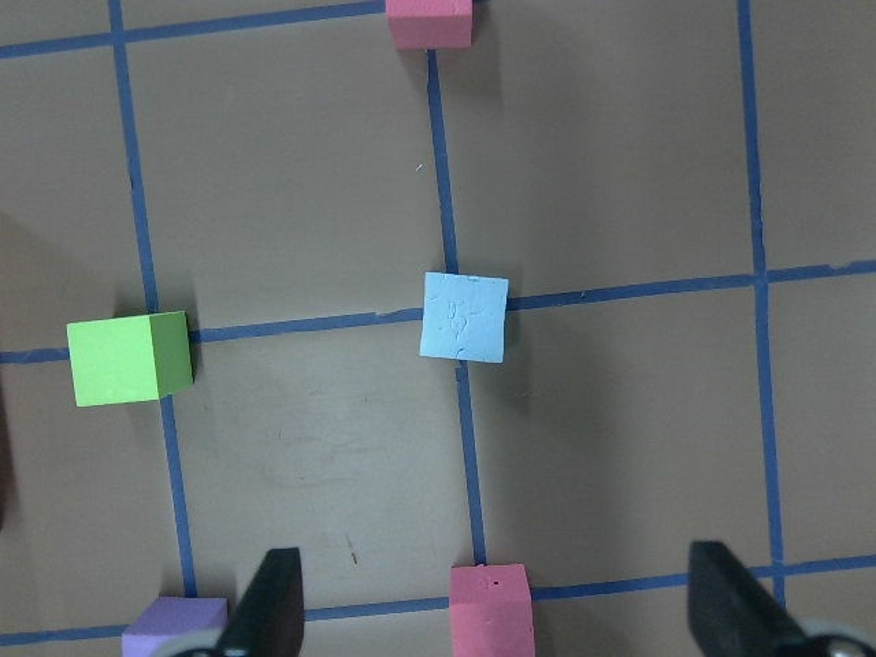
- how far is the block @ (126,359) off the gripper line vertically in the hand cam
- Go 5 mm up.
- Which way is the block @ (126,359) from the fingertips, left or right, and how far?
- 237 mm to the left.
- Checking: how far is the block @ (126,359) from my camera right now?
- 449 mm.
